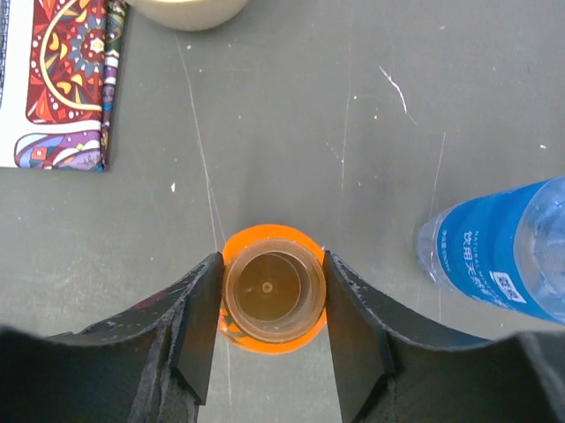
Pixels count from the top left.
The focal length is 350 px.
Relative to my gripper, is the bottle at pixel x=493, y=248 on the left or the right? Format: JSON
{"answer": "right"}

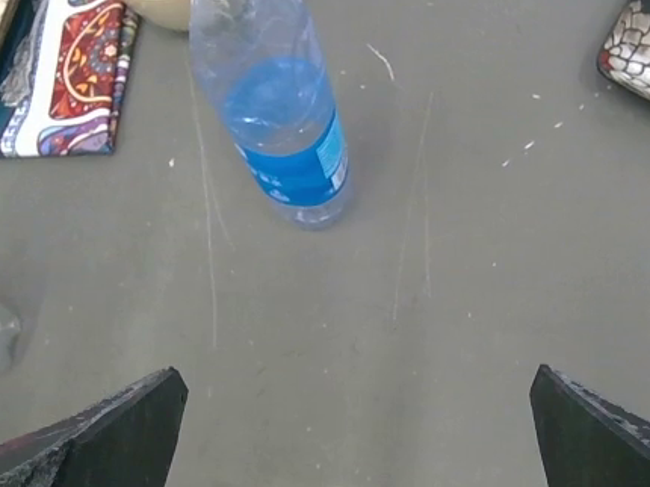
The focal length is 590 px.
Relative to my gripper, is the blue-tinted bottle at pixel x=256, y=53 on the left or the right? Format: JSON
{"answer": "left"}

